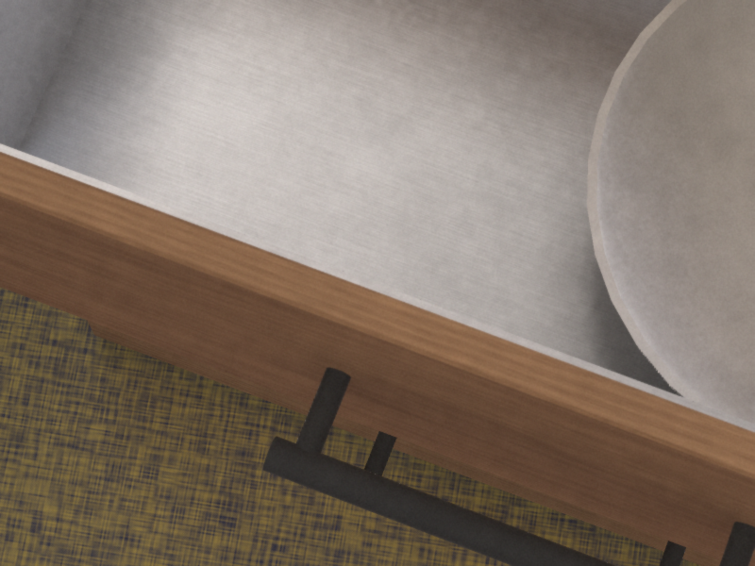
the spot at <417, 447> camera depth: 94.1 cm
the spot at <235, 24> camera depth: 73.7 cm
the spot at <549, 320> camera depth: 70.7 cm
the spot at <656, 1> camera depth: 73.9 cm
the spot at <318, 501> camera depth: 96.6 cm
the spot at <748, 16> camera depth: 70.3 cm
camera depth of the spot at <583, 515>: 94.2 cm
